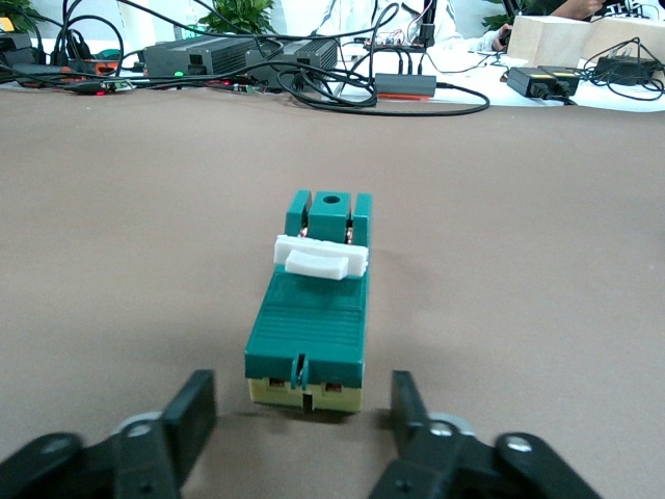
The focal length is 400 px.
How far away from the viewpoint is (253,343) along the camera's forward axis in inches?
5.82

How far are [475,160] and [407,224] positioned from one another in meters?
0.15

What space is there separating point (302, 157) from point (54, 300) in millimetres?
243

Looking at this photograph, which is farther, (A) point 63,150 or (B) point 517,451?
(A) point 63,150

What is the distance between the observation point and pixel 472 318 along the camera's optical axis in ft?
0.67

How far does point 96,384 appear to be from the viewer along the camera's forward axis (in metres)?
0.17

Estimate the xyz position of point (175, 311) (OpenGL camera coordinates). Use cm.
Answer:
(-8.2, -2.9, -20.6)

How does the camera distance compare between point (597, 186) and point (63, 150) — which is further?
point (63, 150)

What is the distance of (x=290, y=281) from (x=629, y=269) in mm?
205

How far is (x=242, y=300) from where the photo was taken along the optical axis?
0.21m

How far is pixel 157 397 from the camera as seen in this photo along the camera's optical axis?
0.533 feet

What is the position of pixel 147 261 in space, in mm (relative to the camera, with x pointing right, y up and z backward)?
(-114, -4, -242)

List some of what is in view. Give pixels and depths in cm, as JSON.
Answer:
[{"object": "load switch", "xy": [310, 333], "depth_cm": 15.2}]

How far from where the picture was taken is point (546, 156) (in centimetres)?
40.1

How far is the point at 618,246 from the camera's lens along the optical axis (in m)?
0.26

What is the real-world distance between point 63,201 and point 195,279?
0.16 meters

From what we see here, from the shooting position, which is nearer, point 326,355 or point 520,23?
point 326,355

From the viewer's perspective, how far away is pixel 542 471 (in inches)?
3.69
